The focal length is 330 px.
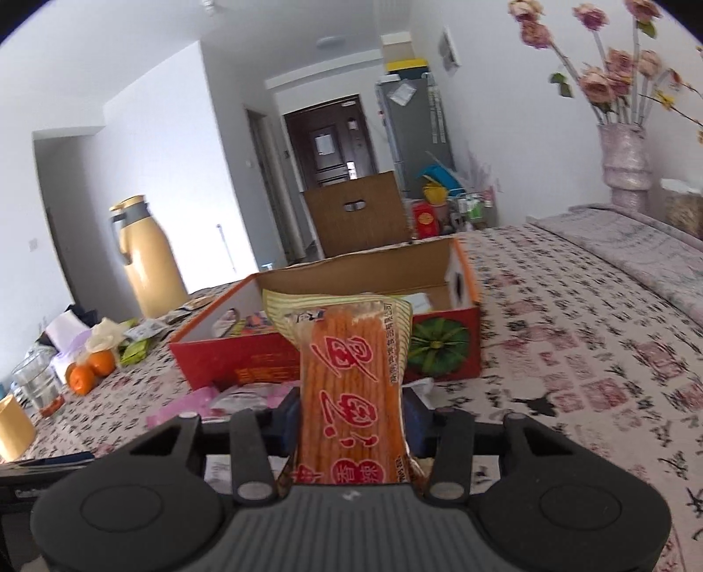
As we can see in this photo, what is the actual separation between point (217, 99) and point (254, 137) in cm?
96.0

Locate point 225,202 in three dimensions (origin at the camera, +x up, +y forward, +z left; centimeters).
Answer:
(104.0, 266.0, 114.4)

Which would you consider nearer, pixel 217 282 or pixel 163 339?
pixel 163 339

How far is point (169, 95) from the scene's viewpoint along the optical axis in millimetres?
2195

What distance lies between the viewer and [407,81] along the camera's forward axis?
8.063 feet

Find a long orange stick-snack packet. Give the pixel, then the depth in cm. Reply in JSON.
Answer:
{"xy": [352, 352], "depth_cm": 13.8}

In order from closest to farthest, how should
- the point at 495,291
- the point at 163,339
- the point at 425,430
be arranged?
the point at 425,430 → the point at 495,291 → the point at 163,339

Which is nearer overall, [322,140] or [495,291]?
[495,291]

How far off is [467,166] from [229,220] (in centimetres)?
210.6

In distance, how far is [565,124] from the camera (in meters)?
0.810

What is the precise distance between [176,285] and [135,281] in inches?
4.44

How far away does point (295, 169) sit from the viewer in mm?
4495

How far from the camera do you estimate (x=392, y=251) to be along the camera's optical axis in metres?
0.459

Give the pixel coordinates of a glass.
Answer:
(38, 387)

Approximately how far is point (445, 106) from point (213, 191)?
87.44 inches

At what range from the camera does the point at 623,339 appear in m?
0.242

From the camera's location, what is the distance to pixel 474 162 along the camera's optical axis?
2.105 metres

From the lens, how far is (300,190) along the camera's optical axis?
4.626 meters

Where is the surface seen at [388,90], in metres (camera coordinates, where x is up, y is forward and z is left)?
(2.138, 2.528, -0.332)

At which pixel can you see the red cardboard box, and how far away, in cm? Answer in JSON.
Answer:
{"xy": [246, 357], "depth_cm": 30.6}
